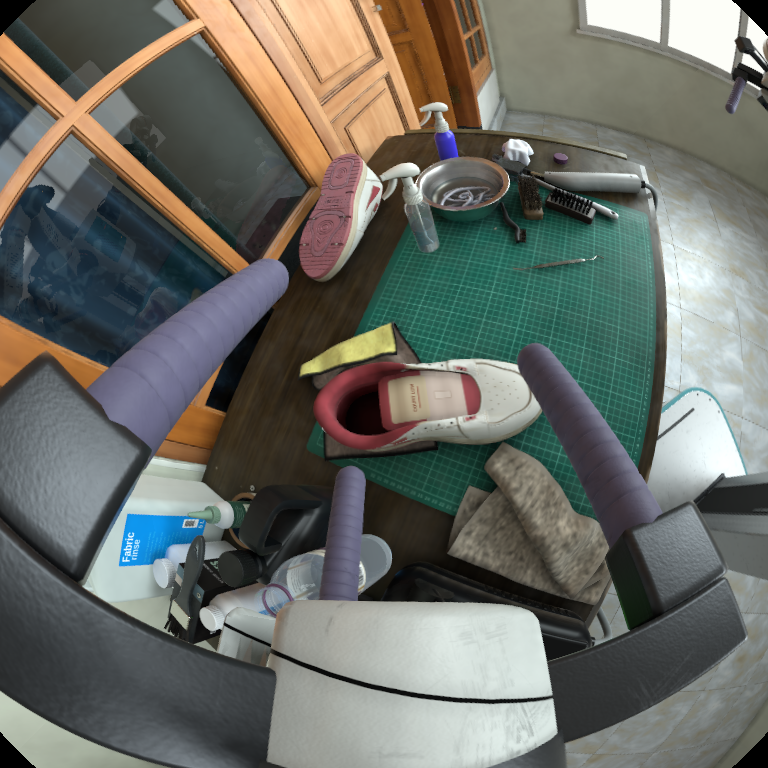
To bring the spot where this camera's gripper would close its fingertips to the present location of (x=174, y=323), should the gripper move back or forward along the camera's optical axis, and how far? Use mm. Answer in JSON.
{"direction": "back", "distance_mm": 88}

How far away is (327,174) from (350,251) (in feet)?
0.57

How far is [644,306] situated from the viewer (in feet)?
1.14

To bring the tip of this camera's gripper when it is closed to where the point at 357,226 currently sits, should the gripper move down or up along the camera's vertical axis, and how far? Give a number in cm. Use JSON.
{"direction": "up", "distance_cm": 28.0}

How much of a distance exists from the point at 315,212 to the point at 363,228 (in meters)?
0.10

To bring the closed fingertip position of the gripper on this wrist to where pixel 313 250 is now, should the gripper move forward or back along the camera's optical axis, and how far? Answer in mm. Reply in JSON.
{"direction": "forward", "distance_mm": 371}

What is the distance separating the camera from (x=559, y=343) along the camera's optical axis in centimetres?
37.9

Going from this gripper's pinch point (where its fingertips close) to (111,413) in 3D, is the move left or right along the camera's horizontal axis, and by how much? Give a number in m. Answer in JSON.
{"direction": "left", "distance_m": 0.041}

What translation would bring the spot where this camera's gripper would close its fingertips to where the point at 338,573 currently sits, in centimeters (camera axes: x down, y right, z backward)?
(8.4, -2.1, 2.5)

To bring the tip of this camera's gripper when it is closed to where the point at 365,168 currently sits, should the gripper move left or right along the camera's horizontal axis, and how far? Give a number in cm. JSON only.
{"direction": "left", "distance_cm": 3.6}

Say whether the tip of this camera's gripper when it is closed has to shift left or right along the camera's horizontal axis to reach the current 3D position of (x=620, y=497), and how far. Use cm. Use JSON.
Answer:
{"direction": "right", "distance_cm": 5.8}

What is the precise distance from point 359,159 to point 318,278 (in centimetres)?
26.1

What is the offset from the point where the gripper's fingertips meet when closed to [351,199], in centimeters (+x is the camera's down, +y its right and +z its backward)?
(-32.1, -5.8, -34.0)

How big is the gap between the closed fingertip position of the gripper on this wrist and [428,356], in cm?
30.2

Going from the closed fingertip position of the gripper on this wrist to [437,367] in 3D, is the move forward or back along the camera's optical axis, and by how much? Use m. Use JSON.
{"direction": "forward", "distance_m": 0.201}

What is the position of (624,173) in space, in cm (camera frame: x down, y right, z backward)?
(-45.3, 51.7, -41.9)

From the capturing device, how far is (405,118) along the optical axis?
827 mm

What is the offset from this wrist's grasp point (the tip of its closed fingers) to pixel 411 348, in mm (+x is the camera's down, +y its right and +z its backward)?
(-48, 38, -304)

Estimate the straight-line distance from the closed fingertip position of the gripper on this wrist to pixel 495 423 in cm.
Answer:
22.5

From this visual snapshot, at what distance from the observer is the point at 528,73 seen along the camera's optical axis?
1.23 metres
